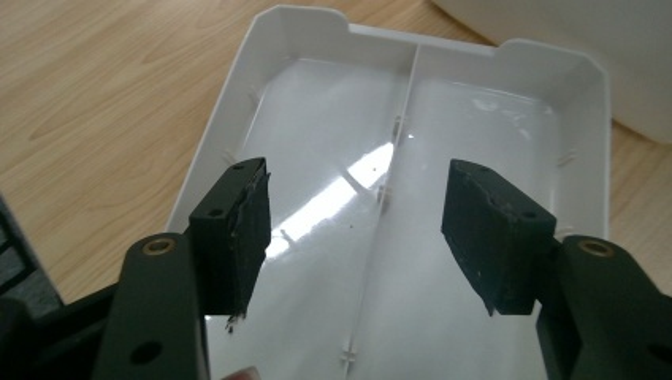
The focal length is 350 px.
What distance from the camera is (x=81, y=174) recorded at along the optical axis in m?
0.189

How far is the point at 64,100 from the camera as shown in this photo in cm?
20.5

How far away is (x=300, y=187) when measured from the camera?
0.180m

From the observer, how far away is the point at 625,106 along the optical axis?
0.169 m

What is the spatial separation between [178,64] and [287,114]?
0.079 meters

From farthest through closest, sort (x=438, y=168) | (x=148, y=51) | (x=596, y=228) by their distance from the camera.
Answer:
(x=148, y=51)
(x=438, y=168)
(x=596, y=228)

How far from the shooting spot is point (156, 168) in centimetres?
18.8

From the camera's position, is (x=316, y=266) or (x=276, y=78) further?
(x=276, y=78)

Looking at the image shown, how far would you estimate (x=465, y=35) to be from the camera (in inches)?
8.13

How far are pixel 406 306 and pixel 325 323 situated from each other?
0.126ft

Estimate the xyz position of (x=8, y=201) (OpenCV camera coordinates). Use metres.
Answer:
(-0.178, 0.006, 0.186)

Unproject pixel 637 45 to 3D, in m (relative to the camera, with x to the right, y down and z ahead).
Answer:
(0.125, -0.060, 0.142)

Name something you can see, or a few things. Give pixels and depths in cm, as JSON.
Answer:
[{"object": "white tray", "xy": [507, 103], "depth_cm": 19.0}]

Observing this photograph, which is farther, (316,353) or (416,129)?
(416,129)

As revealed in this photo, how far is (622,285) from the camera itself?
0.062m

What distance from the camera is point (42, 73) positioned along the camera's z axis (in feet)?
0.694

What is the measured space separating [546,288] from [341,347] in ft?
0.342

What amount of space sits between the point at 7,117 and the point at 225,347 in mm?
190
